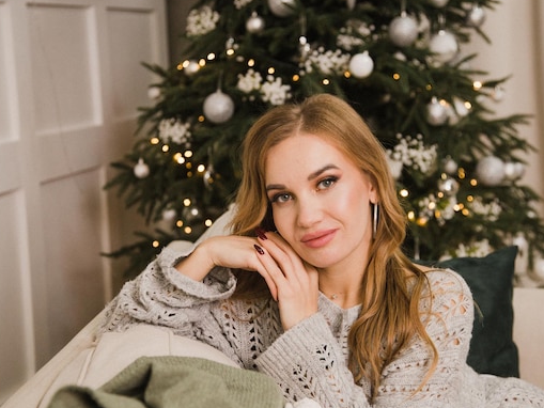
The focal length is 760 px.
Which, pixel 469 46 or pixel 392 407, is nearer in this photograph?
pixel 392 407

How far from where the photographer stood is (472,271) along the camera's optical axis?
1.92m

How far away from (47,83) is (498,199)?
1.72 m

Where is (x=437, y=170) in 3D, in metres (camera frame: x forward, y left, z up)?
(2.69, -0.58, 0.12)

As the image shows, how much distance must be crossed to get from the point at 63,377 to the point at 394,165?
1515 mm

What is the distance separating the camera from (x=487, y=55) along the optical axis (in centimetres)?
365

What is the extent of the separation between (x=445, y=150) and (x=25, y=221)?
1458mm

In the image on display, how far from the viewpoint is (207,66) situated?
2.71 m

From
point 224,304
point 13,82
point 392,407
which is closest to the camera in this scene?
point 392,407

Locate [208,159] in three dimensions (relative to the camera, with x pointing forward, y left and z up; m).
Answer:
(2.72, 0.22, 0.16)

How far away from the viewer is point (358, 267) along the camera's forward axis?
168cm

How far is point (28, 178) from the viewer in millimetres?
2530

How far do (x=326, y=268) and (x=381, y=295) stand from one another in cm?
13

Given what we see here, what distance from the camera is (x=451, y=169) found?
2.68 metres

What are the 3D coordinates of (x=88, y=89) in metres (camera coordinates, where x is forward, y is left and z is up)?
(3.04, 0.73, 0.46)

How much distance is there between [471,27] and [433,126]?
48cm

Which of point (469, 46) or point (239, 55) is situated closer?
point (239, 55)

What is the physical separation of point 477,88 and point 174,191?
3.80 ft

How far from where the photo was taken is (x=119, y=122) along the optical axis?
3.24 metres

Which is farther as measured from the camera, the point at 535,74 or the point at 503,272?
the point at 535,74

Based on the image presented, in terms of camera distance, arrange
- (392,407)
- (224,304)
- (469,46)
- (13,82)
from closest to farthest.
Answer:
(392,407), (224,304), (13,82), (469,46)

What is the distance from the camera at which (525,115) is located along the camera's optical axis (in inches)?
113

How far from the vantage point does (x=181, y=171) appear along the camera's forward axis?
2858 mm
